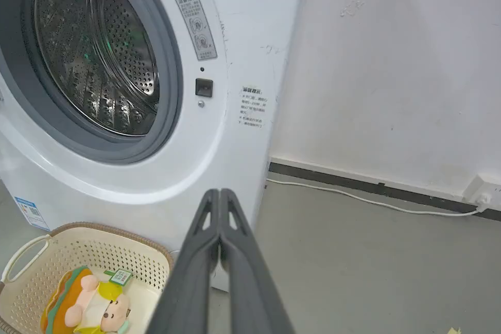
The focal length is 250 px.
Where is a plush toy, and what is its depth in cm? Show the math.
Pixel: (87, 309)
Opposite edges: (48, 302), (129, 307)
Size in pixels = sqrt((129 - 48)**2 + (307 - 302)**2) = 81 px
True size ~ 15.3 cm
Distance = focal length * true size / size in pixels = 250 * 15.3 / 81 = 47.2 cm
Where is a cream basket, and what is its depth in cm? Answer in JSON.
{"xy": [92, 245], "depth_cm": 58.2}
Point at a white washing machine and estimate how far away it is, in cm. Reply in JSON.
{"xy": [124, 86], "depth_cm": 44.8}
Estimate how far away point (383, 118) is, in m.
0.743
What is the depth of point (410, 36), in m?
0.610
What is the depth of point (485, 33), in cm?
55.4
